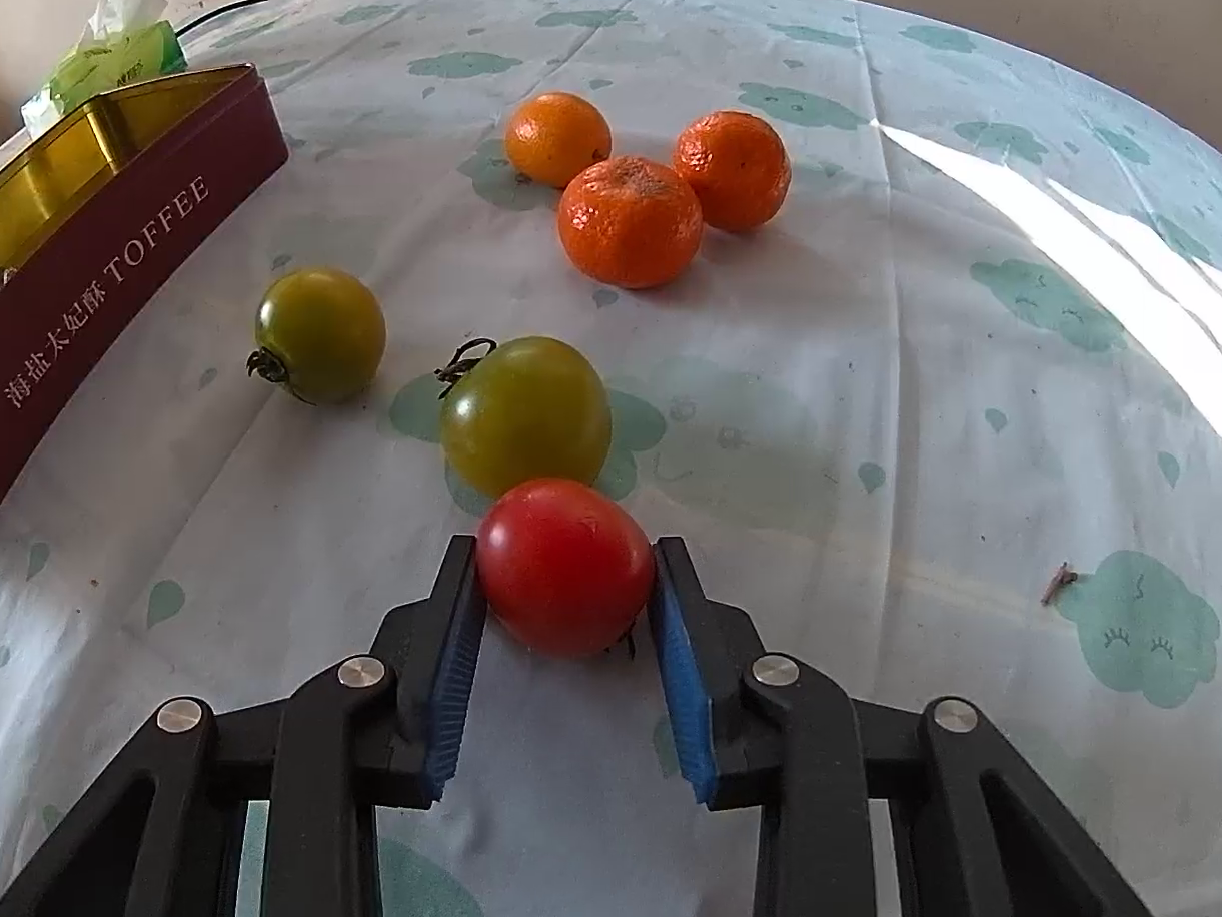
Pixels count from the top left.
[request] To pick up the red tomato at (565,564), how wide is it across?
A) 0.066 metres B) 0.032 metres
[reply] B
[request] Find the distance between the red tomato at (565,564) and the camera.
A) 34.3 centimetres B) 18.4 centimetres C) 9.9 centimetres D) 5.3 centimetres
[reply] C
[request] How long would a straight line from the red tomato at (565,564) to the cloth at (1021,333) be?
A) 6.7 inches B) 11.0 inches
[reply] A
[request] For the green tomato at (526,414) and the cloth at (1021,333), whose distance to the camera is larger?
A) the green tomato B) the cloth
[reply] B
